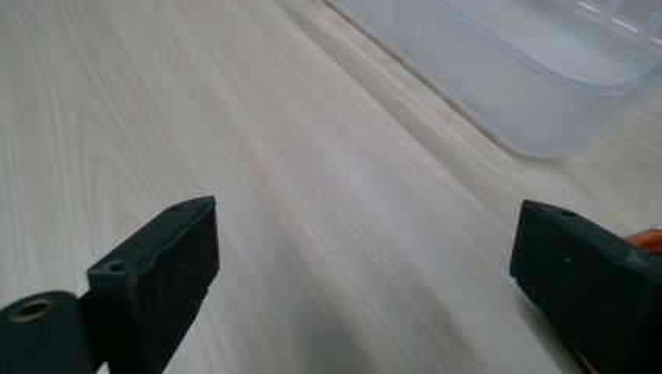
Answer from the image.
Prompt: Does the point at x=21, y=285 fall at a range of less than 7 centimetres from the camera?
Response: no

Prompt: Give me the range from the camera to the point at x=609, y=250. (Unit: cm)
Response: Maybe 6.6 centimetres.

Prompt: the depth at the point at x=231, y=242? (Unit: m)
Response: Roughly 0.146 metres.

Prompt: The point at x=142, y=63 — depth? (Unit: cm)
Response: I'd estimate 21.6 centimetres.

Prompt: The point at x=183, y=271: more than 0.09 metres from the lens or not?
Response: no

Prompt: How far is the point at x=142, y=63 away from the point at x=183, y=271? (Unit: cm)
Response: About 19.5 centimetres.

